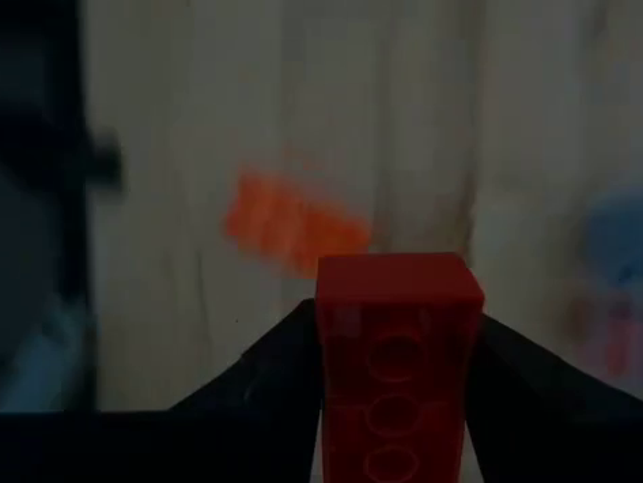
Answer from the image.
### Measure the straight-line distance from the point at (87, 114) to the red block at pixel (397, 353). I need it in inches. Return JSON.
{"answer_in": 8.4}

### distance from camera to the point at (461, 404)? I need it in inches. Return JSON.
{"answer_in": 3.5}

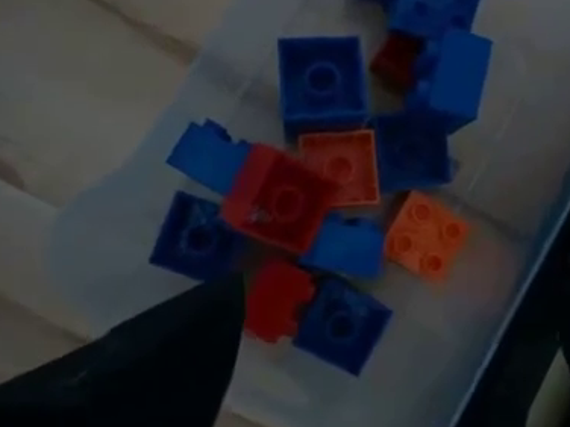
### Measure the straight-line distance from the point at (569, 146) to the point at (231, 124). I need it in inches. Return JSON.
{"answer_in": 6.7}

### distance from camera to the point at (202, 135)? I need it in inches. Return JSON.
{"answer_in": 7.9}

